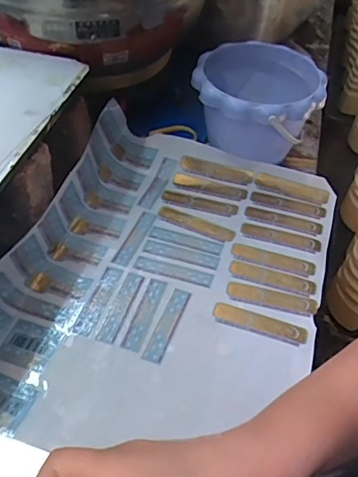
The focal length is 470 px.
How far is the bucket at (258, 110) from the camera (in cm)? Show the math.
Opposite edges: (190, 82), (327, 82)
Real size ≈ 17.6 cm
Size in pixels = 327 − 190 = 137 px
Depth = focal length × real size / size in pixels = 470 × 17.6 / 137 = 60.4 cm
